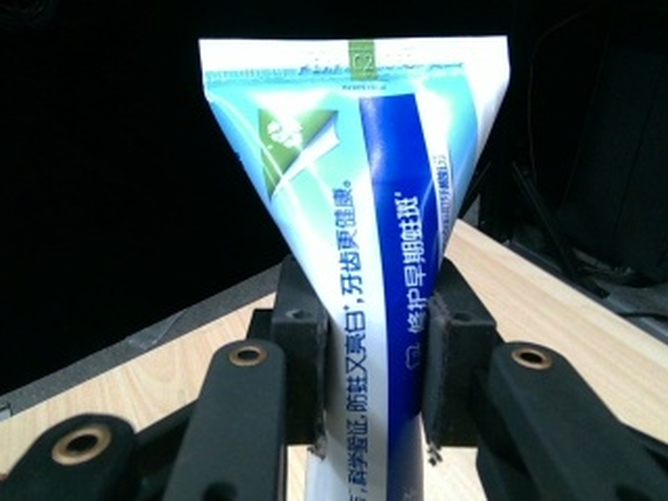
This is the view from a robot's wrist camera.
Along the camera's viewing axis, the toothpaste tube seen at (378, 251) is 3.1 inches out.
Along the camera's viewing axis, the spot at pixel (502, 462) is 2.7 inches out.
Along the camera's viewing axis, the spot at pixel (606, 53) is 41.2 inches out.
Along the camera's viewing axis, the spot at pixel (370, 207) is 3.1 inches out.
